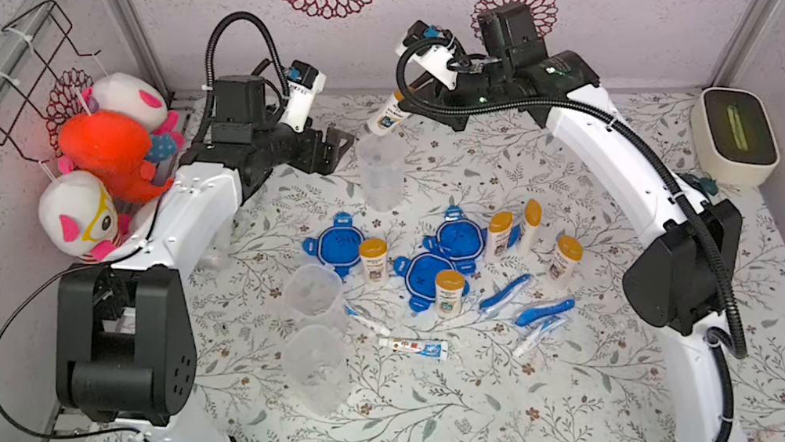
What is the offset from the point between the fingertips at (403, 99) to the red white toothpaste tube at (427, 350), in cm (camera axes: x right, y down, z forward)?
3.6, 37.6, 2.9
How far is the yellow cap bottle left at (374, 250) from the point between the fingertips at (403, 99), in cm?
22.9
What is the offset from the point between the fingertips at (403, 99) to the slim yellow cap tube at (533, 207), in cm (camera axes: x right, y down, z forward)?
20.4, 16.4, 7.2
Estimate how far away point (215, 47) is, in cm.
70.0
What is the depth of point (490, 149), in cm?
115.3
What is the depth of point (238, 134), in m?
0.707
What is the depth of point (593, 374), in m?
0.871
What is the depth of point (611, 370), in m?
0.875
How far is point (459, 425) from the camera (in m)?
0.822
